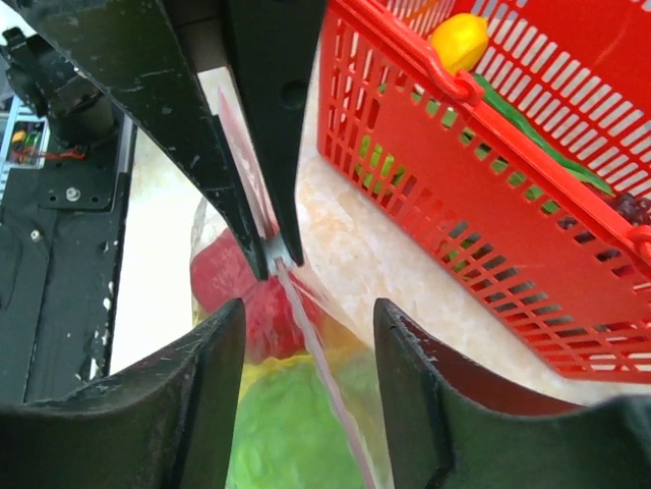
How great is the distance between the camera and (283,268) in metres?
0.165

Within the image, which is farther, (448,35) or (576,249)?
(448,35)

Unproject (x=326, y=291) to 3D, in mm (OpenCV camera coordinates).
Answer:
(0, 50, 466)

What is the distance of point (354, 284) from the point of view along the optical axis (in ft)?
1.559

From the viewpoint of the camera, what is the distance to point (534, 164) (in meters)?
0.275

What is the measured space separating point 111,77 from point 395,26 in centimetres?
24.3

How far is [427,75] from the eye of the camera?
0.947 ft

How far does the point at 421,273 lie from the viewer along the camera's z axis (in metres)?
0.494

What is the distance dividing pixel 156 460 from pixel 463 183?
340 millimetres

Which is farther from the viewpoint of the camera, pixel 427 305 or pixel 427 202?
pixel 427 305

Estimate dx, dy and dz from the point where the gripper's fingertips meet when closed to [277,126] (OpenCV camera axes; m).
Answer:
(-0.008, -0.053, -0.031)

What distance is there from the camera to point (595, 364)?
0.403m

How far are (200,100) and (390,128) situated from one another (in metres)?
0.299

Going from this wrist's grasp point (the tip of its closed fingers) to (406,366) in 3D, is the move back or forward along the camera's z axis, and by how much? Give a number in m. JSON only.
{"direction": "back", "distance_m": 0.053}

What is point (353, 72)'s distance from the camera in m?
0.367

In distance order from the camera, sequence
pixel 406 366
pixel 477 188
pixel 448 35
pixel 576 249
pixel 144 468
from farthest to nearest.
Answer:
pixel 448 35
pixel 477 188
pixel 576 249
pixel 406 366
pixel 144 468

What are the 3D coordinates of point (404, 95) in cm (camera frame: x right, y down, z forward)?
(6.1, -11.5, 34.0)

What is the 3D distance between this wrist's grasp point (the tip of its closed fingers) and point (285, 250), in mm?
24

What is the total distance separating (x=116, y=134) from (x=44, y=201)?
0.338 feet

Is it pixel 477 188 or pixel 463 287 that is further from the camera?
pixel 463 287

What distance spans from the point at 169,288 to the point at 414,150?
27.2cm

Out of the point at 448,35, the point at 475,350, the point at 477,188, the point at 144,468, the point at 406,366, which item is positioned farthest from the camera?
the point at 448,35

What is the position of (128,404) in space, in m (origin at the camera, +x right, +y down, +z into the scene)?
(-0.028, 0.023, 0.062)

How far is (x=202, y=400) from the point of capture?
0.089 metres

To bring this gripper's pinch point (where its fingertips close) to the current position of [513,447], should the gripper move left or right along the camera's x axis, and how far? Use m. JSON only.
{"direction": "right", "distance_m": 0.025}

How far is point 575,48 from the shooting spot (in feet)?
1.631

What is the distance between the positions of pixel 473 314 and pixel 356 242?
15.1 cm
